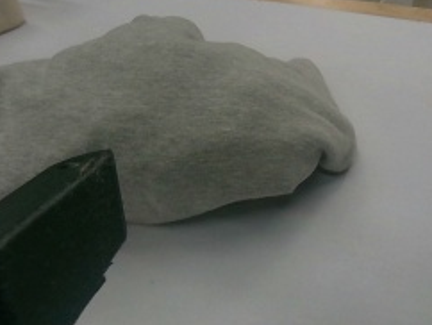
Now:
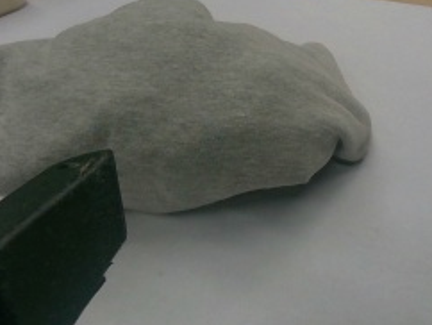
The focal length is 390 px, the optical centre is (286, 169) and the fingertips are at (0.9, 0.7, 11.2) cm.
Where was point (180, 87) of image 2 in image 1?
[169, 104]
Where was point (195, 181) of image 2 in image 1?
[184, 192]
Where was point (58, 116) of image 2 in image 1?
[53, 133]
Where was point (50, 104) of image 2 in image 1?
[46, 121]
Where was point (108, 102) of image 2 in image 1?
[100, 119]
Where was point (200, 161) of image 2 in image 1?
[189, 174]
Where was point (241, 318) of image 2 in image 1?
[230, 323]
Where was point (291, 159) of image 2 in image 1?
[276, 171]
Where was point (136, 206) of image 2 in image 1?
[129, 217]
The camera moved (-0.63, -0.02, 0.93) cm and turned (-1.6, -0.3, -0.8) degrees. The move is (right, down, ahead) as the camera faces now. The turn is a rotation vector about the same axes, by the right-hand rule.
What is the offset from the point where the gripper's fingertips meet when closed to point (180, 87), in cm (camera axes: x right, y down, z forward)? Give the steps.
Same point in image 1: (169, 104)
Lens distortion: small
Without the rotation = (169, 104) rotated by (1.6, 0.3, 0.8) degrees = (172, 91)
Disparity in x = 172 − 180 = -8 px, too small to triangulate
Depth ≈ 15.9 cm
Right of the camera = (x − centre x) × depth / focal length = (180 − 286) × 15.9 / 390 = -4.3 cm
Down from the camera = (y − centre y) × depth / focal length = (87 − 169) × 15.9 / 390 = -3.3 cm
Offset = (right, down, depth) − fingertips = (-4.3, -3.3, 15.9) − (0.9, 0.7, 11.2) = (-5.2, -4.0, 4.7) cm
If I closed now, would that point be between the fingertips? no
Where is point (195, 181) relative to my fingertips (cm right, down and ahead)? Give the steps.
Same point in image 1: (184, 192)
Lens distortion: small
Without the rotation = (184, 192) rotated by (1.6, 0.3, 0.8) degrees = (186, 180)
Disparity in x = 186 − 195 = -9 px, too small to triangulate
Depth ≈ 16.6 cm
Right of the camera = (x − centre x) × depth / focal length = (195 − 286) × 16.6 / 390 = -3.9 cm
Down from the camera = (y − centre y) × depth / focal length = (181 − 169) × 16.6 / 390 = 0.5 cm
Offset = (right, down, depth) − fingertips = (-3.9, 0.5, 16.6) − (0.9, 0.7, 11.2) = (-4.8, -0.2, 5.4) cm
If I closed now, would that point be between the fingertips? no
